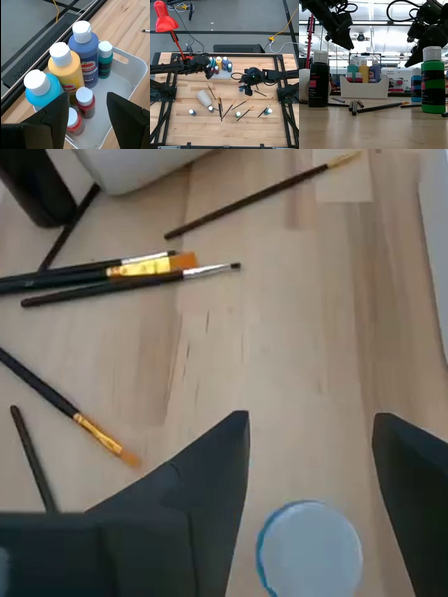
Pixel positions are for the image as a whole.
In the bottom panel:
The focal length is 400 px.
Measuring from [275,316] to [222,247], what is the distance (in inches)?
2.59

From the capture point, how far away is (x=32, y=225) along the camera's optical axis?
306 millimetres

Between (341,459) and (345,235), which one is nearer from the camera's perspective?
(341,459)

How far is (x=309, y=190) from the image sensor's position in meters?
0.289

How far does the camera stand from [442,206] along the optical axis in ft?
0.737

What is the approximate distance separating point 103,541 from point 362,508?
18.7 centimetres

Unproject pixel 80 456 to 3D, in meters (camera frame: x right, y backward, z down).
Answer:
(-0.076, -0.230, 0.045)

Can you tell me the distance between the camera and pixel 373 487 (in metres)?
0.200

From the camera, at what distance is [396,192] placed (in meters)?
0.278

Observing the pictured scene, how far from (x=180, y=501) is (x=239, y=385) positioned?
0.172 m

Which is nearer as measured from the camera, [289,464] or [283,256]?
[289,464]

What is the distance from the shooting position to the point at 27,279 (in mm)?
280

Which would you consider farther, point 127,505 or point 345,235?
point 345,235

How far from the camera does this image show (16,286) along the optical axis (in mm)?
279

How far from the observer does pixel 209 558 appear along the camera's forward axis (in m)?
0.070

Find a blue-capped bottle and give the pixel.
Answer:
[309,547]

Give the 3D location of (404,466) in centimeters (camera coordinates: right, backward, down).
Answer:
(3.8, -8.0, 2.0)

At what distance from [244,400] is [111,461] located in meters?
0.079
